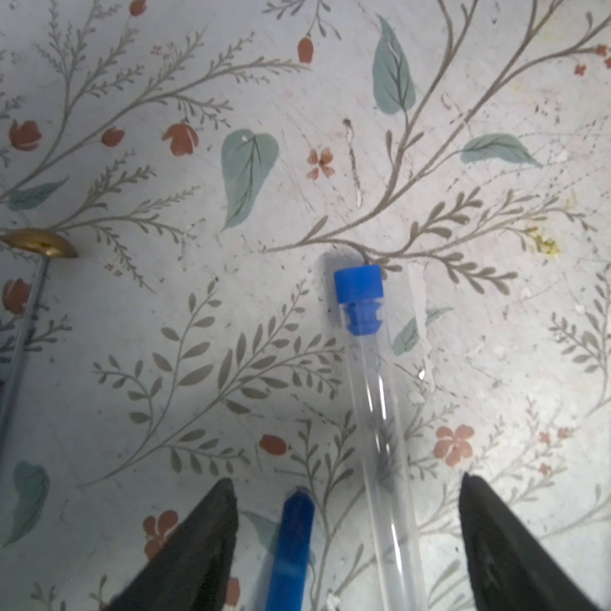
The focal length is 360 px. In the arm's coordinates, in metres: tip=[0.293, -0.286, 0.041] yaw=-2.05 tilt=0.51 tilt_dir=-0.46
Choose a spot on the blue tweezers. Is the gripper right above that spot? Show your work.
Blue tweezers: pixel (293, 543)
Spot straight below the gripper: (345, 457)
Gap right in the picture ≈ -0.018 m
Gap up in the picture ≈ -0.025 m
Picture right, in the arm's axes = (cos(yaw), sin(yaw)) = (cos(-2.05), sin(-2.05)) = (-0.461, -0.887)
Picture up, in the arm's axes = (-sin(yaw), cos(yaw)) = (0.887, -0.461)
Move = gap right * picture right + gap up * picture up = -0.018 * (-0.461, -0.887) + (-0.025) * (0.887, -0.461) = (-0.014, 0.027) m
Goal = tip + move = (0.293, -0.286) + (-0.014, 0.027) = (0.279, -0.259) m
Length of the move = sqrt((-0.014)^2 + 0.027^2) = 0.030 m
Lined up (within 0.02 m)? 0.030 >= 0.02, so no
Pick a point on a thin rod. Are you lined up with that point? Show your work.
Thin rod: pixel (9, 390)
Spot straight below the gripper: (345, 457)
Gap right in the picture ≈ -0.115 m
Gap up in the picture ≈ 0.022 m
Picture right, in the arm's axes = (cos(yaw), sin(yaw)) = (cos(-2.05), sin(-2.05)) = (-0.461, -0.887)
Picture up, in the arm's axes = (-sin(yaw), cos(yaw)) = (0.887, -0.461)
Move = gap right * picture right + gap up * picture up = -0.115 * (-0.461, -0.887) + 0.022 * (0.887, -0.461) = (0.073, 0.092) m
Goal = tip + move = (0.293, -0.286) + (0.073, 0.092) = (0.366, -0.194) m
Length of the move = sqrt(0.073^2 + 0.092^2) = 0.117 m
Lined up (within 0.02 m)? 0.117 >= 0.02, so no
